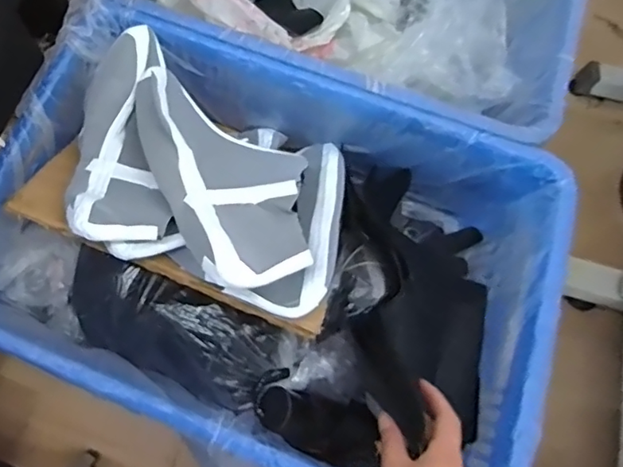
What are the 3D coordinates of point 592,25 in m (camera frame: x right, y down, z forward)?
(0.739, -0.576, 1.555)

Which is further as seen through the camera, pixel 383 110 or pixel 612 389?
pixel 612 389

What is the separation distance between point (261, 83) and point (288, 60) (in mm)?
48

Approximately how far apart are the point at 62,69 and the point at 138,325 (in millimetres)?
307

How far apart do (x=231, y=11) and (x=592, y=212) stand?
1.155 meters

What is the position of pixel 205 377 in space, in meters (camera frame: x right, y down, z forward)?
(-0.116, 0.151, 0.557)

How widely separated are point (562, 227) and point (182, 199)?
1.287ft

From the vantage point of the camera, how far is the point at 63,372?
1.543 feet

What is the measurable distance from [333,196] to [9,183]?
0.364m

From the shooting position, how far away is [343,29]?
84.2cm

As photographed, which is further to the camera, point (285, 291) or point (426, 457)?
point (285, 291)

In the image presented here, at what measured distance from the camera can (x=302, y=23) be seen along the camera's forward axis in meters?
0.903

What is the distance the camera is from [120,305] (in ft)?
1.770

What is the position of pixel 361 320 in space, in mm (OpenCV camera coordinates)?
(48, 92, 604)

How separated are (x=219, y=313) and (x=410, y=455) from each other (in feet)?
0.671

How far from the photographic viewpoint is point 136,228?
478mm

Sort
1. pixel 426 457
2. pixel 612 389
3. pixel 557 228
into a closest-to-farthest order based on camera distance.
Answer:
pixel 426 457, pixel 557 228, pixel 612 389

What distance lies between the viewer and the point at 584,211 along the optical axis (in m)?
1.533

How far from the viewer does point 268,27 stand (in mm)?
773

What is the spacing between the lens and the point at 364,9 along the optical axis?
34.15 inches

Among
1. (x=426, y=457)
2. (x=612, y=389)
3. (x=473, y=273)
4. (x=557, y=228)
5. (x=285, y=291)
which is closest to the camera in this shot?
(x=426, y=457)

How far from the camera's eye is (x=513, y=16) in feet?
2.588

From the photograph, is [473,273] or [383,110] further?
[473,273]
